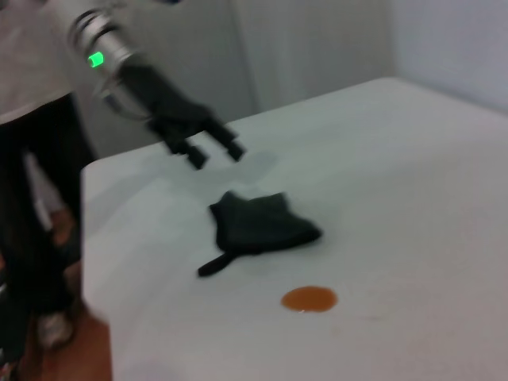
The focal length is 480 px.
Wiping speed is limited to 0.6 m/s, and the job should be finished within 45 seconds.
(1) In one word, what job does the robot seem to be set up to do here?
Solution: Cleaning
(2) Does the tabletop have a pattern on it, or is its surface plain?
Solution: The tabletop is plain white with no printed pattern.
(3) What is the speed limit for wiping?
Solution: 0.6 m/s
(4) In this picture, how far from the camera is the rag at x=263, y=222? [centimeters] Round it.
Solution: I'd say 52 cm.
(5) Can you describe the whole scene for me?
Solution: A dark robot arm with a green light reaches over a white table. A crumpled black cloth and an orange-brown spot are on the table. Someone in dark trousers stands at the left, and pale grey panels are behind the table.
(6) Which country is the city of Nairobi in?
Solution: Nairobi is in Kenya.
